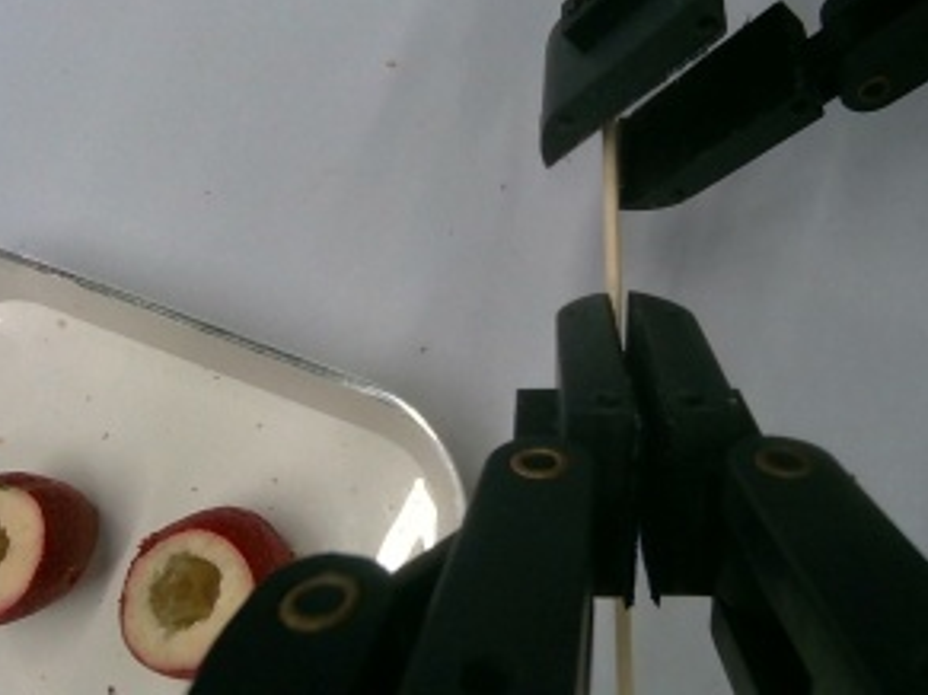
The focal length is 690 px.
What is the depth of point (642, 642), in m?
0.139
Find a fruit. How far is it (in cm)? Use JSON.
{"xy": [1, 546], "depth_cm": 13.8}
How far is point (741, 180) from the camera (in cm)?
16.5
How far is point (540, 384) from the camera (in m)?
0.155
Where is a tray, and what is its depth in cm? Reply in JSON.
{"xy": [39, 374], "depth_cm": 15.9}
